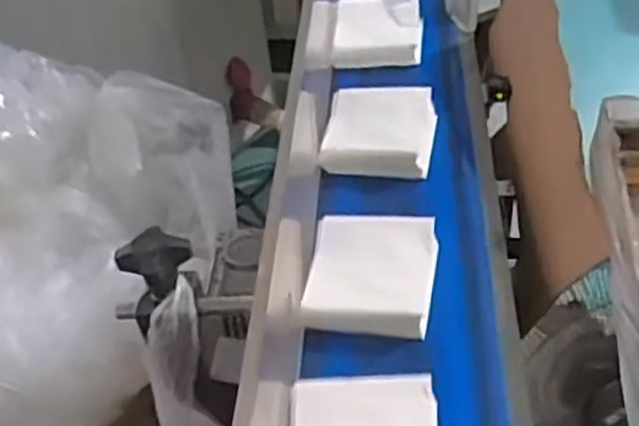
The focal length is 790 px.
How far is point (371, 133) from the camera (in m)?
0.69
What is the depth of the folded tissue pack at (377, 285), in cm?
58.8
